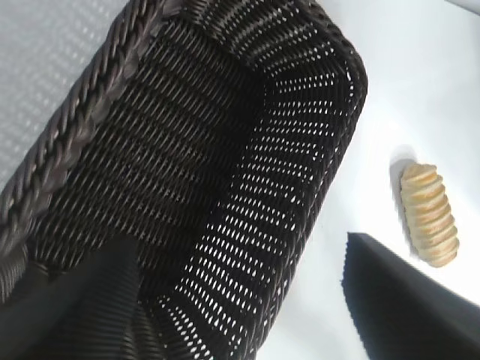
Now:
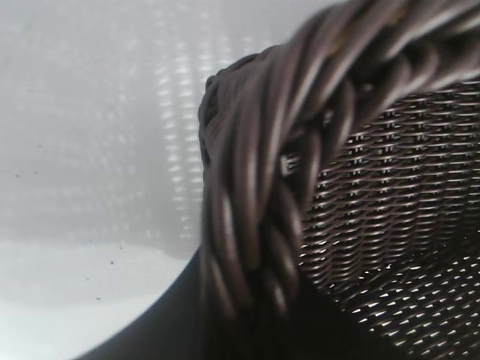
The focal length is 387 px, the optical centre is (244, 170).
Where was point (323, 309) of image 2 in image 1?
on the gripper
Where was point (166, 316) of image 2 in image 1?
on the gripper
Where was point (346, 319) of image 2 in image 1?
on the gripper
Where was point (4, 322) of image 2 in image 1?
out of view
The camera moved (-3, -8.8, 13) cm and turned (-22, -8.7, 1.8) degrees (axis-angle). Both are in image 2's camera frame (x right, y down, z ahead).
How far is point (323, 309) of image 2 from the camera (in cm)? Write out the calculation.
In image 1: it moves with the camera, so can't triangulate
Depth by eye ≈ 7.9 cm
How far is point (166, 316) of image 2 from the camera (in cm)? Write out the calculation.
In image 1: it moves with the camera, so can't triangulate
Depth by eye ≈ 7.4 cm
